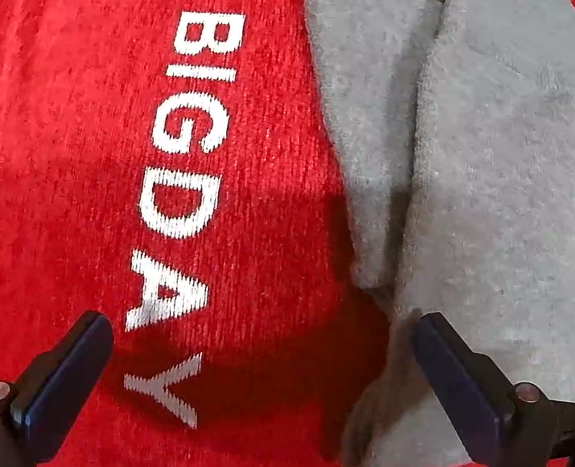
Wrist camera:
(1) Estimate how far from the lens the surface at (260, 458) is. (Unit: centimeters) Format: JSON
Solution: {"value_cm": 13.8}
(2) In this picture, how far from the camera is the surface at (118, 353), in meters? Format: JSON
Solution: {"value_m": 0.137}
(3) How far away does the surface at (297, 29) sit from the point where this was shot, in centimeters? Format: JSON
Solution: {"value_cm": 15.7}
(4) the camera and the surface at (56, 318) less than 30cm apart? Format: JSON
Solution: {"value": true}
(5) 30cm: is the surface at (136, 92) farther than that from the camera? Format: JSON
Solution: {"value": false}
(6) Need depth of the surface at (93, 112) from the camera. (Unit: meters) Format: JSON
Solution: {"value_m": 0.150}
